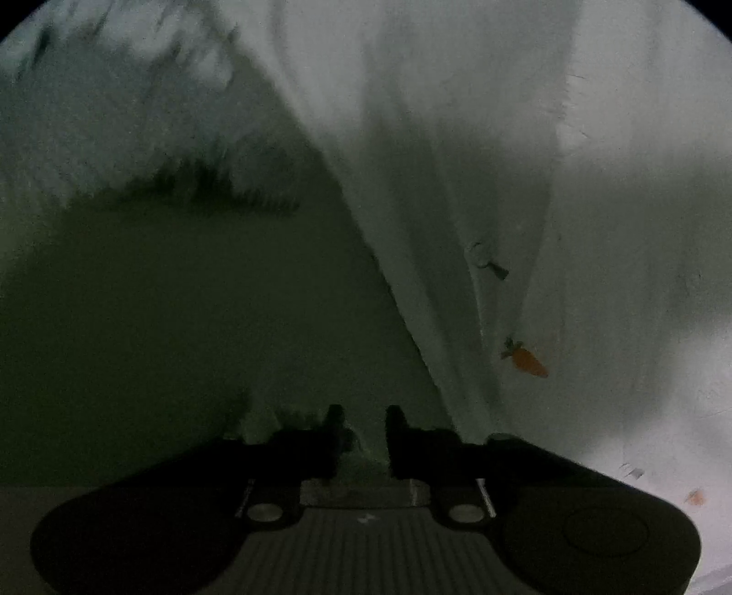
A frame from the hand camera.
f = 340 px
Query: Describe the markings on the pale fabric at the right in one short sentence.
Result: It has small, scattered printed pictures, including an orange carrot with a green top and a dark shape like a magnifying glass.
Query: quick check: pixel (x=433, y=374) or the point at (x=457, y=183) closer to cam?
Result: The point at (x=457, y=183)
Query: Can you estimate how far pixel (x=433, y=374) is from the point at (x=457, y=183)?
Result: 242 mm
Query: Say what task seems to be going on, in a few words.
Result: Possibly handling or folding fabric.
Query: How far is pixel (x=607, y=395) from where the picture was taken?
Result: 357 mm
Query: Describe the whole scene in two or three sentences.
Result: A dim view looks past a dark two-fingered gripper at the bottom of the frame. Pale, softly folded fabric with a few small printed pictures covers the right side, and a fuzzy or fringed greyish material is at the upper left. Between them is a plain, dark greenish-grey surface.
